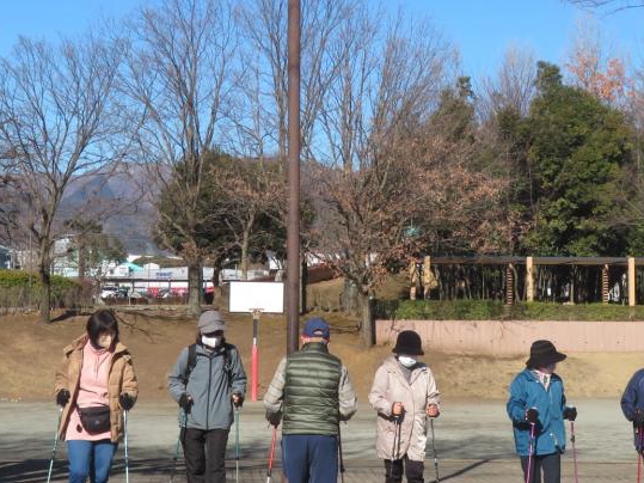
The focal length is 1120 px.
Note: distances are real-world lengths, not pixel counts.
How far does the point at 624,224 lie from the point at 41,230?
2217 centimetres

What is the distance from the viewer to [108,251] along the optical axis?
6475cm

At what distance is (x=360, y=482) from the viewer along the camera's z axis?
12.6m

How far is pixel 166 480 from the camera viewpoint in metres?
12.5

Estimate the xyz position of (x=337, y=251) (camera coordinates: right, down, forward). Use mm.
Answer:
(469, 308, 33933)

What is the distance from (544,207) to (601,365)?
12.5 m

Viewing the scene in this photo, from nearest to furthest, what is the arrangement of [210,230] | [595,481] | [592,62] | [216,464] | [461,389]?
1. [216,464]
2. [595,481]
3. [461,389]
4. [210,230]
5. [592,62]

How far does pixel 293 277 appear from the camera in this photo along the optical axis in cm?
899

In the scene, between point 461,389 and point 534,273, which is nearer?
point 461,389

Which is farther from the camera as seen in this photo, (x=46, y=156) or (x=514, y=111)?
(x=514, y=111)

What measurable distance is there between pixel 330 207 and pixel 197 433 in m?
25.4

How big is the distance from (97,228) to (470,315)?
1493 centimetres

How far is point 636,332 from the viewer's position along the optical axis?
35448 millimetres

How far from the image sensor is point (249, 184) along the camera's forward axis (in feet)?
123

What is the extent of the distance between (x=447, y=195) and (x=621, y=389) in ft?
27.1

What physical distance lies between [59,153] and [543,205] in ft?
62.9

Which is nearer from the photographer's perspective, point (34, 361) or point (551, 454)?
point (551, 454)

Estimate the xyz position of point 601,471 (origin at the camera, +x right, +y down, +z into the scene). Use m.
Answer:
(3.59, 2.96, 14.43)

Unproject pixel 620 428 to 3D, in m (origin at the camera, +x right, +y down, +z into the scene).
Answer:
(5.72, 3.58, 21.55)

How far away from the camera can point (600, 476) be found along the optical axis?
13.9m

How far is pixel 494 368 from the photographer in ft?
107

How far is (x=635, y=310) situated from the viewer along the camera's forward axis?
1418 inches

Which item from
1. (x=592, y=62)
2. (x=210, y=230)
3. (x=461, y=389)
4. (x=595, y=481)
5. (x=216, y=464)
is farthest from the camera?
(x=592, y=62)
